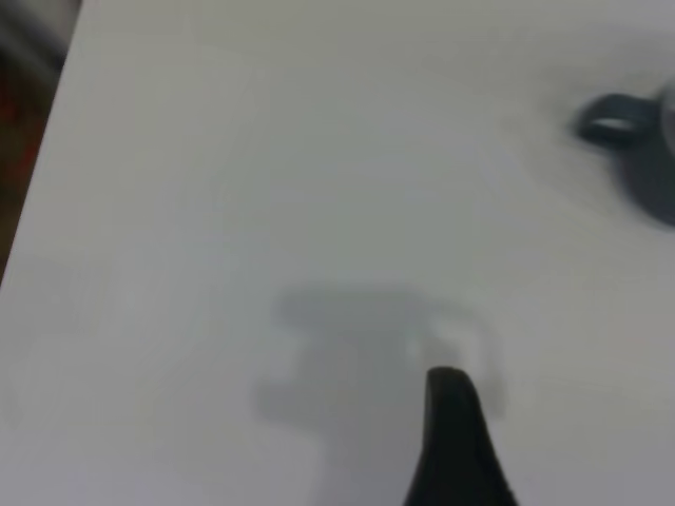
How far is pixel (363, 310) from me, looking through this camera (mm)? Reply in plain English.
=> Pixel (363, 310) lies at roughly 442 millimeters from the camera.
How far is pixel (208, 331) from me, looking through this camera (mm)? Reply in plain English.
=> Pixel (208, 331) lies at roughly 452 millimeters from the camera.
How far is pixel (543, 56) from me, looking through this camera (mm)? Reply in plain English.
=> Pixel (543, 56) lies at roughly 456 millimeters from the camera.
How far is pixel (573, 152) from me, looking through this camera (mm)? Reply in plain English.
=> Pixel (573, 152) lies at roughly 443 millimeters from the camera.
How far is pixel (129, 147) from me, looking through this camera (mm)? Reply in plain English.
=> Pixel (129, 147) lies at roughly 479 millimeters from the camera.
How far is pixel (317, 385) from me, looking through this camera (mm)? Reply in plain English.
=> Pixel (317, 385) lies at roughly 438 millimeters from the camera.
